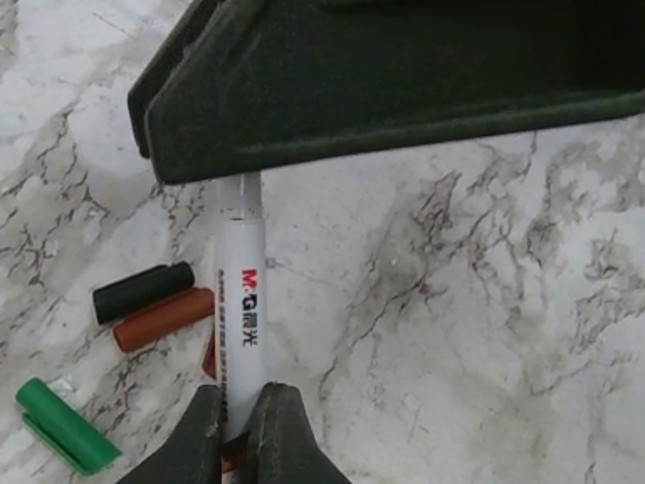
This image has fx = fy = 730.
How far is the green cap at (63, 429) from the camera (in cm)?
26.0
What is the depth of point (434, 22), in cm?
11.5
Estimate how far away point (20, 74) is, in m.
0.308
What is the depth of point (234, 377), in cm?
13.6
